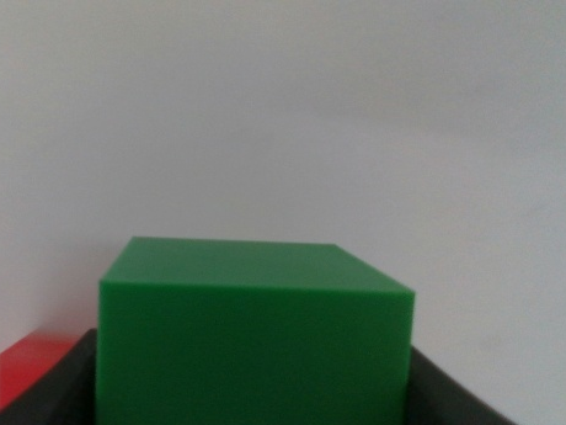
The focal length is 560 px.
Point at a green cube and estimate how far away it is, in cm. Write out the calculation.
Position in the image: (252, 355)
Edge pixels: (97, 340), (409, 340)
Size in pixels = 409 - 97 = 312 px
Real size ≈ 5.4 cm
Distance = focal length · real size / size in pixels = 560 · 5.4 / 312 = 9.7 cm
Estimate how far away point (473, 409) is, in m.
0.085
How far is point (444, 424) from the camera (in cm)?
8.1
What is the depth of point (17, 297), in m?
0.254
